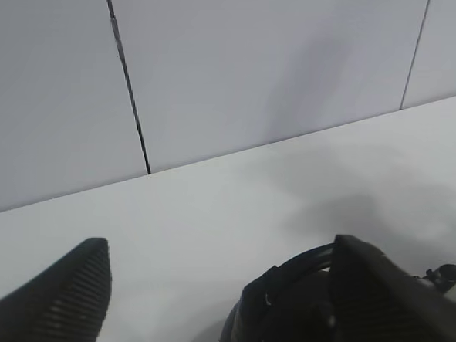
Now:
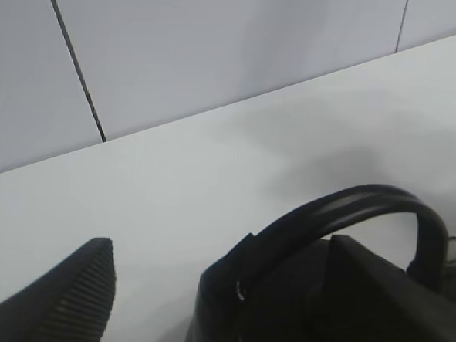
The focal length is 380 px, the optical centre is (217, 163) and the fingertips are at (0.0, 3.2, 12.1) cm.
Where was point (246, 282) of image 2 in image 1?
[272, 294]
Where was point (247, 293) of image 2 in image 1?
[272, 301]
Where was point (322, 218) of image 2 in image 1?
[322, 258]
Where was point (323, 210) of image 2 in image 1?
[322, 254]
